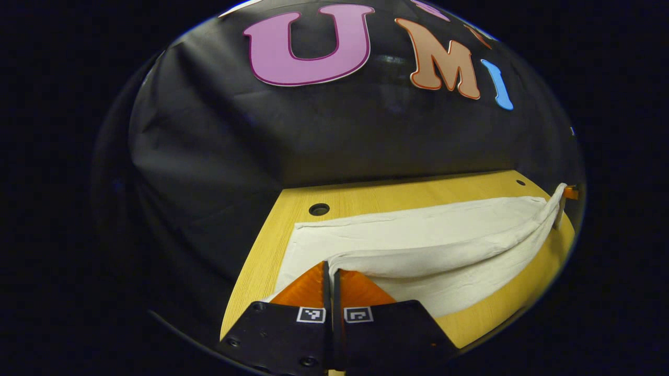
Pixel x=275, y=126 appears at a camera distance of 34 cm.
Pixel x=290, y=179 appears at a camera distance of 45 cm.
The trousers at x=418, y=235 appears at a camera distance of 27 cm.
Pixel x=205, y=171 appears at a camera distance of 36 cm.
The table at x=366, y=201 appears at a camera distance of 41 cm.
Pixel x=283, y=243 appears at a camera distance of 30 cm.
